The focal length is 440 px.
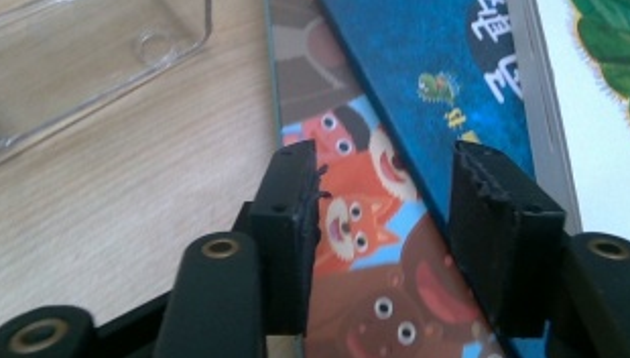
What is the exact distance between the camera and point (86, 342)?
5.9 cm

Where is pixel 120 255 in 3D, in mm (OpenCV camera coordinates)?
(-61, 24, 143)

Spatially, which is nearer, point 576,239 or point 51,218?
point 576,239

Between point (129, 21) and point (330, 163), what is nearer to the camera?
point (330, 163)

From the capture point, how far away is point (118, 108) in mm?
158

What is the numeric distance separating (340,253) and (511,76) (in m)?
0.09

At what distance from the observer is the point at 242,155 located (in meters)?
0.16

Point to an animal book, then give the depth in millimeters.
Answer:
(368, 302), 130 millimeters

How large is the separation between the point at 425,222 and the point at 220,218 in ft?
0.23

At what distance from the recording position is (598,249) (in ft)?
0.23

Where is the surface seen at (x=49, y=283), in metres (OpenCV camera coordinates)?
(-0.080, 0.031, 0.138)

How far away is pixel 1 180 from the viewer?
0.14 meters

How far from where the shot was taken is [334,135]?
5.74 inches

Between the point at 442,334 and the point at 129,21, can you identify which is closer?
the point at 442,334

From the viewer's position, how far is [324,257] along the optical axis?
0.13 metres

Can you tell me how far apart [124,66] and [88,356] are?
129mm

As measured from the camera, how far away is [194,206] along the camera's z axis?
152mm

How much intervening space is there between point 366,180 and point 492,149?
0.166ft
